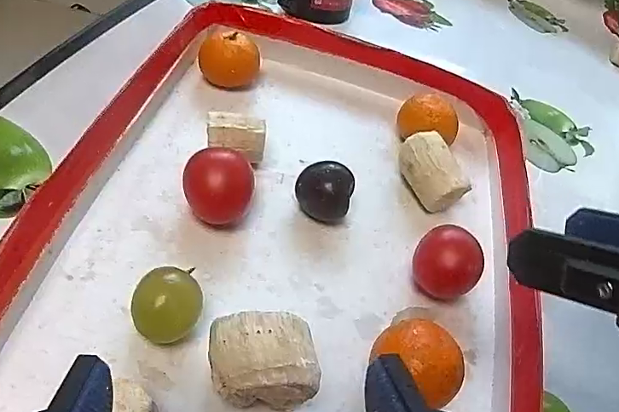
Putting the orange at 422,345 and the red tomato at 218,175 in a lunchbox without changing their sideways order in the image, on which side does the red tomato at 218,175 end up: right or left?
left
If the image is split into two equal columns numbered 0 and 1 from the left, which holds the orange at 422,345, column 0 or column 1?
column 1
Picture a shutter sliding up over the image from the bottom. Which gets covered first: the red tomato at 218,175 or the orange at 422,345?
the orange
After turning the picture upside down, would the red tomato at 218,175 end up nearer the bottom edge than the orange at 422,345?
yes
